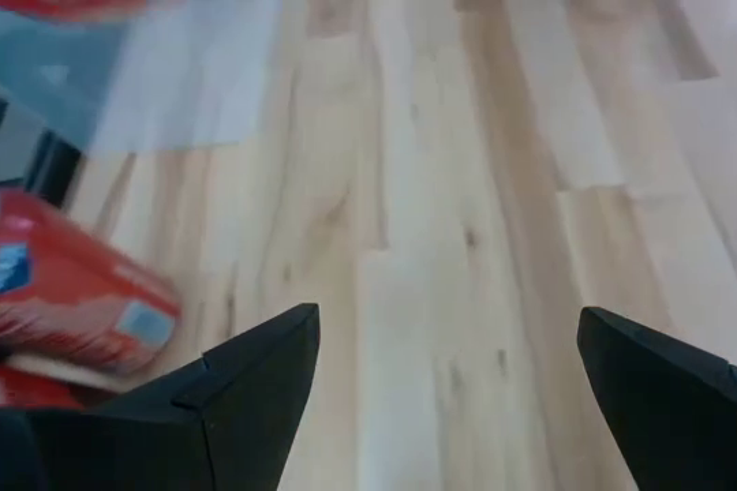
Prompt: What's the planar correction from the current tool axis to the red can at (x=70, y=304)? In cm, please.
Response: Left 16.6 centimetres, down 3.6 centimetres.

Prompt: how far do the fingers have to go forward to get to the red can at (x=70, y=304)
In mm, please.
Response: Approx. 81 millimetres.

